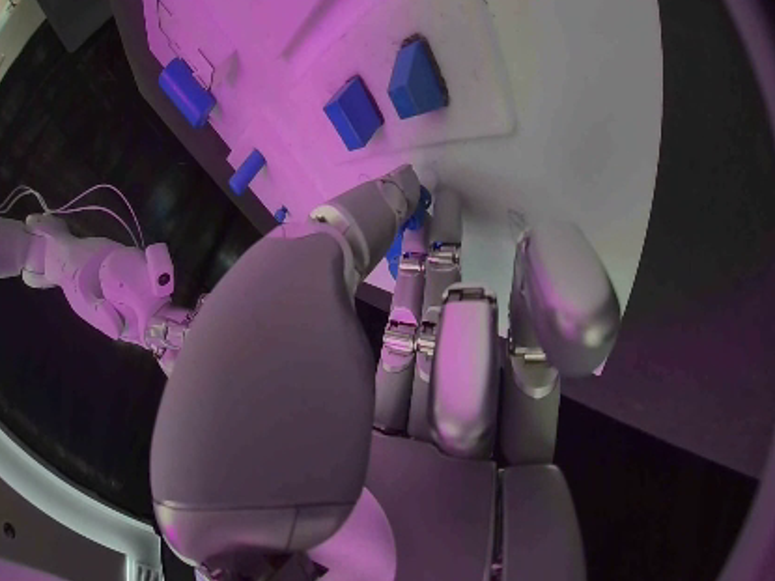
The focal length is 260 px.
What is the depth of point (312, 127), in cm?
14.9
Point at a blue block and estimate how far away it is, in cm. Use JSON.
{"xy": [352, 109], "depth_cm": 10.0}
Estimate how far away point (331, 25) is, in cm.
9.4
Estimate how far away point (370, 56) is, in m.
0.089
